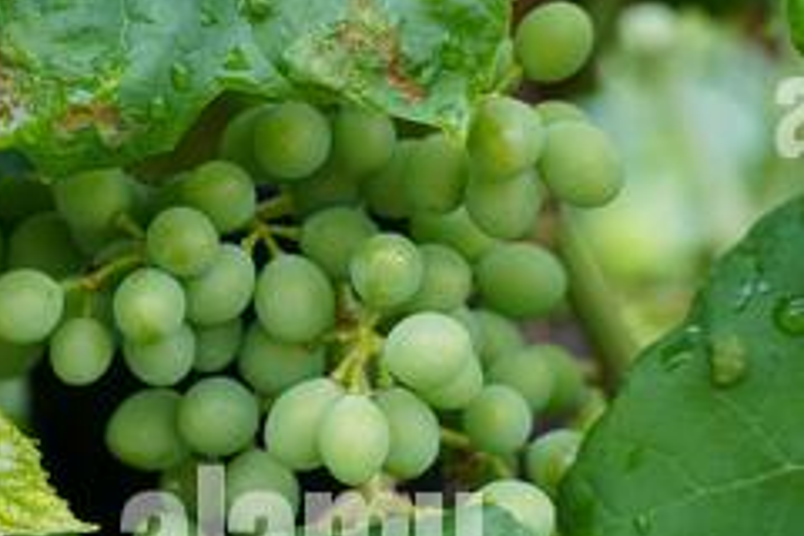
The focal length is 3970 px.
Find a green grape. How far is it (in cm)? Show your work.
Pixel: (427, 350)
Edges: (390, 366), (470, 336)
Size in the image = √((470 − 390)² + (366 − 336)²) = 85 px
Physical size ≈ 1.2 cm
Distance from the camera = focal length × physical size ÷ size in the image = 3970 × 1.2 ÷ 85 = 56.0 cm
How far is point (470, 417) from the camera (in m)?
0.580
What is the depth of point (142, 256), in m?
0.565
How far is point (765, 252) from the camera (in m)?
0.574
